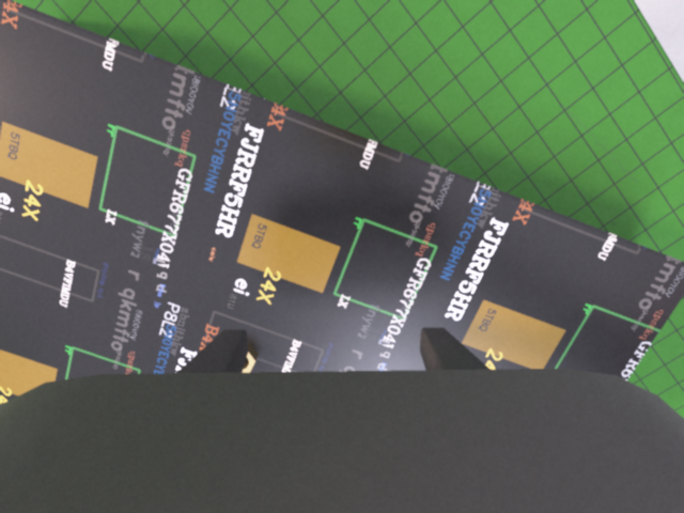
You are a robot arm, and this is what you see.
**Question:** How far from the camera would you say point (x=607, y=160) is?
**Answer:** 15.8 centimetres

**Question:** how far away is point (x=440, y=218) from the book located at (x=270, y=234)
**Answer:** 5.6 centimetres

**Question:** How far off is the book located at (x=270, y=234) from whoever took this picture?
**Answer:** 13.7 centimetres

